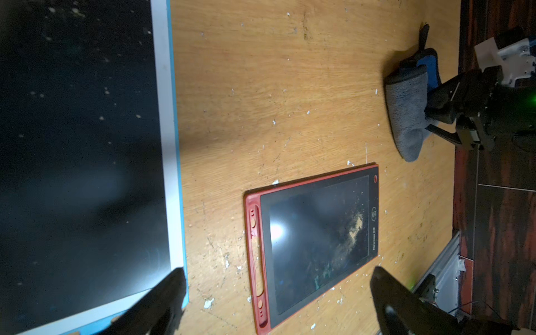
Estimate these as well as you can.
Along the gripper's forward direction, how far do the fingertips have left to the white-and-blue-edged tablet near [168, 145]?
(A) 1.4 centimetres
(B) 6.6 centimetres
(C) 3.1 centimetres
(D) 13.9 centimetres
(B)
Tell me the sideways distance I'd have to cover to line up with the white-and-blue-edged tablet near [168, 145].
(A) 7.6 centimetres left
(B) 7.6 centimetres right
(A)
What vertical correction in the tool frame aligns the tool tip with the white-and-blue-edged tablet near [168, 145]?
(A) 4.1 centimetres down
(B) 4.1 centimetres up
(B)
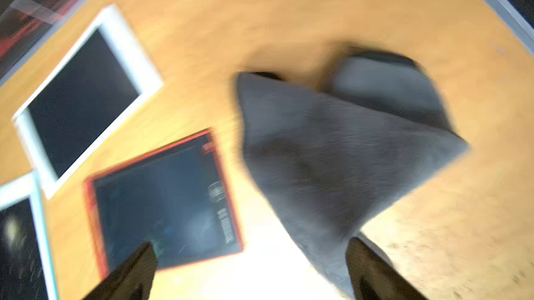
Along the gripper's forward direction, how far do the fingertips have left to the red-framed tablet?
(A) 7.9 centimetres
(B) 4.3 centimetres
(C) 14.3 centimetres
(C)
Tell me the sideways distance I'd have to cover to line up with the red-framed tablet.
(A) 10.4 centimetres right
(B) 10.4 centimetres left
(B)
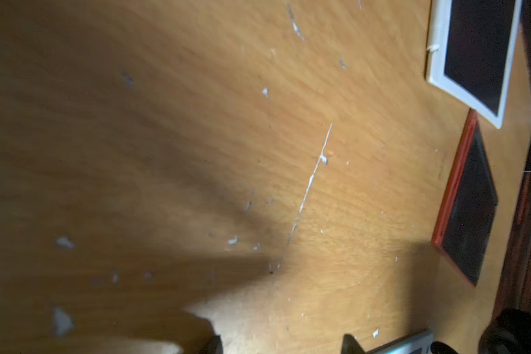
Along the gripper's forward direction, how far do the fingertips have left to the white-framed tablet near [471, 54]?
(A) 64.1 centimetres
(B) 29.8 centimetres
(C) 43.7 centimetres
(D) 20.3 centimetres
(D)
Tell me the sideways distance I'd have to cover to line up with the white-framed tablet near [471, 54].
(A) 18.8 centimetres left
(B) 18.8 centimetres right
(B)
